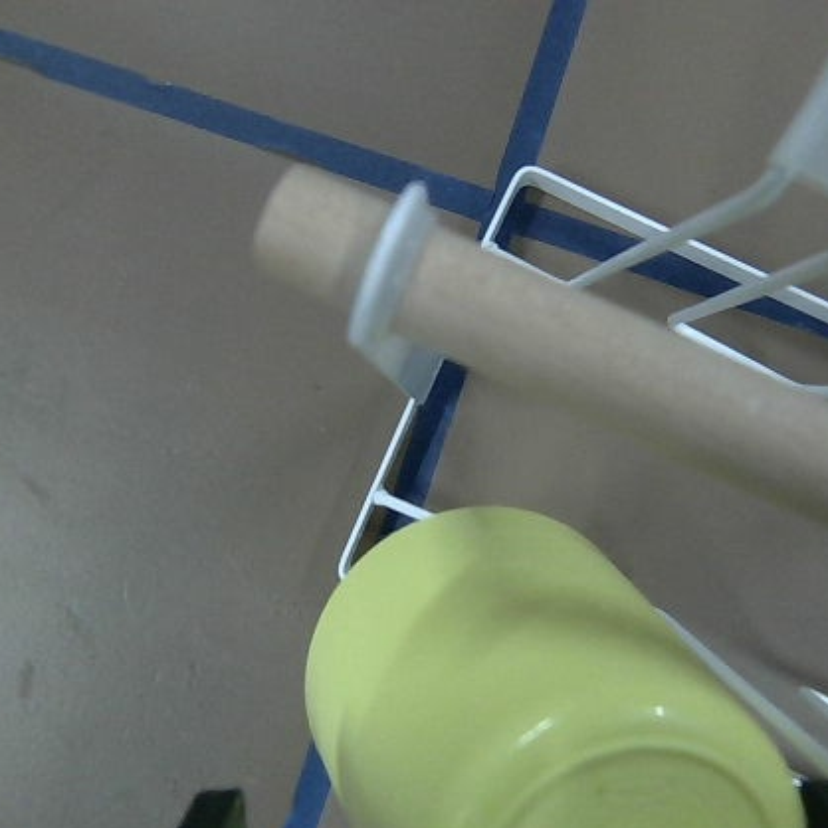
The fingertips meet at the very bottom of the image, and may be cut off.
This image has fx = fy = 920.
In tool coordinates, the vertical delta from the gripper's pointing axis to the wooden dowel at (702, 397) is 7 centimetres up.
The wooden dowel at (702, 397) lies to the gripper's right.
